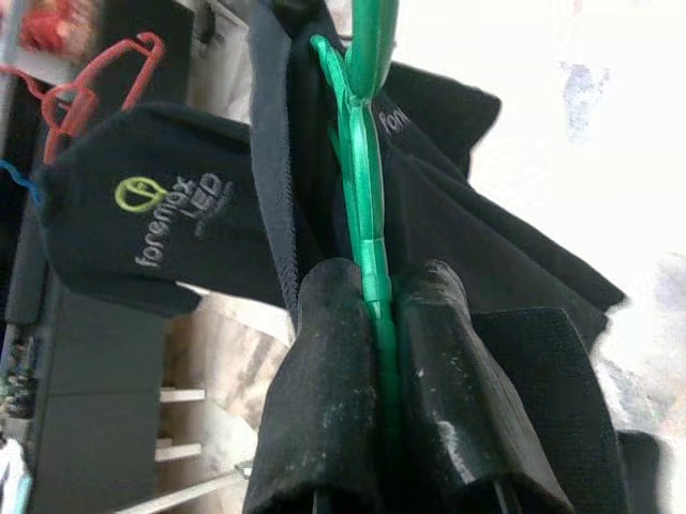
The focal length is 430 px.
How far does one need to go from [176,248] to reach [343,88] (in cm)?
77.3

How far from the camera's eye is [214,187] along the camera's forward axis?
76.6 centimetres

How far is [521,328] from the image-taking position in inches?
4.42

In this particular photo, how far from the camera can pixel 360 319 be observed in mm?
71

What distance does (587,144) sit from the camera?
0.825 m

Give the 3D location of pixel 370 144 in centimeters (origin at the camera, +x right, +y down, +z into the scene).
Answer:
(0.6, -2.3, 8.6)

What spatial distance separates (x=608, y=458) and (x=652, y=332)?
766 mm

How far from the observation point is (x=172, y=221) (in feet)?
2.513

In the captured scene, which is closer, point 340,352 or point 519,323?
point 340,352

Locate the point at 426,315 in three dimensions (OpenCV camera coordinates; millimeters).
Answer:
(13, 9, 69)

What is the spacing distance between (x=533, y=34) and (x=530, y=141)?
0.248 metres

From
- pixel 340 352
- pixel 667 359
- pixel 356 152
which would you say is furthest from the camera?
pixel 667 359

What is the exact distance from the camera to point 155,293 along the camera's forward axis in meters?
0.840

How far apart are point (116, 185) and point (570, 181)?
0.822m

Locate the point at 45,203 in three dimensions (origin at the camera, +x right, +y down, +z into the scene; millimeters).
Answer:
(-450, -86, 653)

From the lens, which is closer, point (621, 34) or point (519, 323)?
point (519, 323)

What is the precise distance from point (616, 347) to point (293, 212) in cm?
81.8

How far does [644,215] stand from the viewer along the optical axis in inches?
29.37

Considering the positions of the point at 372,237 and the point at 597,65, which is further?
the point at 597,65

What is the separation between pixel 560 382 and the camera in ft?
0.352

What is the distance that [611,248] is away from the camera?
771 mm

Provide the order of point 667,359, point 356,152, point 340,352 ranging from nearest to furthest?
point 340,352 < point 356,152 < point 667,359

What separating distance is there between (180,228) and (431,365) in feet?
2.585
